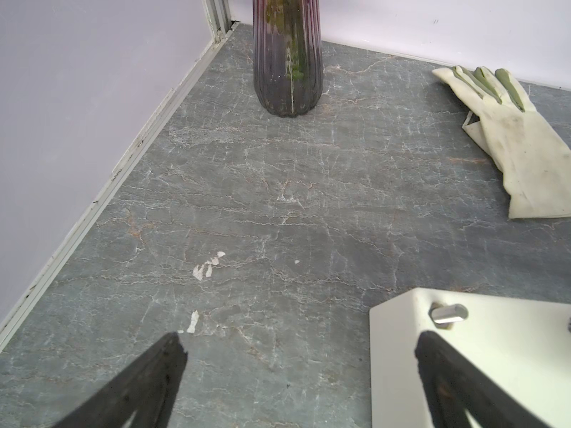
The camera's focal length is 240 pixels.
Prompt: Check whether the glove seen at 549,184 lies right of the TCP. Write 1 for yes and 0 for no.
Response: 1

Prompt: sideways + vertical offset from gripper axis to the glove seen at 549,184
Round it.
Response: Move 0.32 m to the right and 0.02 m down.

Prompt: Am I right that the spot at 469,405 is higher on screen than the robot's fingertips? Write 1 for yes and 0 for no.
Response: 0.

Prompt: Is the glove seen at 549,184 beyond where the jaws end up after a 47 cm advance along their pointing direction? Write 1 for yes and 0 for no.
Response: 0

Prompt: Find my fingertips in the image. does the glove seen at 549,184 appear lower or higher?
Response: The glove seen at 549,184 is higher in the image.

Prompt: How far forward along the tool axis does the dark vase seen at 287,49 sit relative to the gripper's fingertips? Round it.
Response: Looks like 0.29 m.

